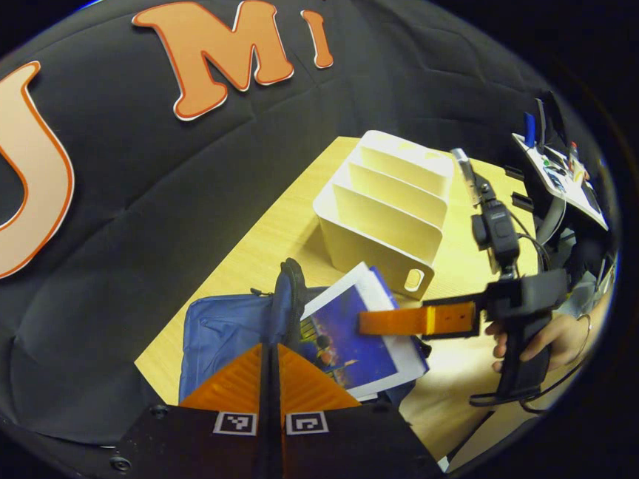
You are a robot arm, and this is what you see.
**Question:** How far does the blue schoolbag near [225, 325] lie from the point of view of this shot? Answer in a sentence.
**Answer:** I'd estimate 36 centimetres.

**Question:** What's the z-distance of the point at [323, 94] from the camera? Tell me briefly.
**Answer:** Somewhere near 67 centimetres.

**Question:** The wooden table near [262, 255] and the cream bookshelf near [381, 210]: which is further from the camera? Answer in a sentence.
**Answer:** My answer is the wooden table.

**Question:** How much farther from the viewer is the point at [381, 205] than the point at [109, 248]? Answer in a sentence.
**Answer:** Depth difference is 17 centimetres.

